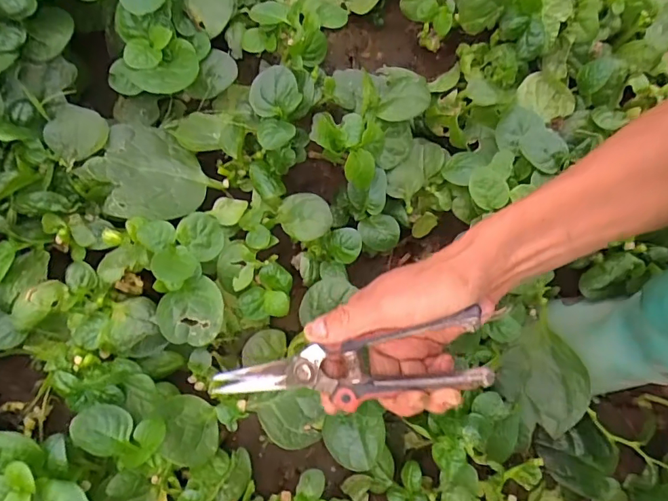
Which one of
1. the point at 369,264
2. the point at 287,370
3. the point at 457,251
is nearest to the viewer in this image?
the point at 457,251

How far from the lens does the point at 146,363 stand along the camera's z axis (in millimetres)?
425

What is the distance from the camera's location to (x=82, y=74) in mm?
555

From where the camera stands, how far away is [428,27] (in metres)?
0.52

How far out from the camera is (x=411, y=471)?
16.69 inches

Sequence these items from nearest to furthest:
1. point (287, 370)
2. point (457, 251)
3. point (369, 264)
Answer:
1. point (457, 251)
2. point (287, 370)
3. point (369, 264)

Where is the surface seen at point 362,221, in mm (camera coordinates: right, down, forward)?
(28, -28, 471)

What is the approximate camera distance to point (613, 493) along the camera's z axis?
46.0 cm

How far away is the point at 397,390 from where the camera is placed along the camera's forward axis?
1.025 feet

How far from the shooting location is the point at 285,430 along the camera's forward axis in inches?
16.20

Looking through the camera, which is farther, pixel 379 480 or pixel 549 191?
pixel 379 480

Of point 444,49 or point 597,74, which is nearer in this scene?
point 597,74

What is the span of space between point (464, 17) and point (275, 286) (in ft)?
1.05

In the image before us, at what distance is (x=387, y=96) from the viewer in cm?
46.3

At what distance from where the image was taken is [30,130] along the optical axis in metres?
0.44

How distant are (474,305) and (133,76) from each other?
38.0cm

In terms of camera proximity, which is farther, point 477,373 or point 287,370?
point 287,370

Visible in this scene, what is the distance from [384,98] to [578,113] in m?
0.20

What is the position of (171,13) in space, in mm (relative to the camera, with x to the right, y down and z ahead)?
(-169, -246, 501)

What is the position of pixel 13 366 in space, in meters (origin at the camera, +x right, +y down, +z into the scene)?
(-0.322, 0.116, 0.490)

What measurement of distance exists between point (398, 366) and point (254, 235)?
178 millimetres

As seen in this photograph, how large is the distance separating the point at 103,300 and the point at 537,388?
0.40 meters

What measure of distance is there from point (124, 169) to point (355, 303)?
27.4 cm
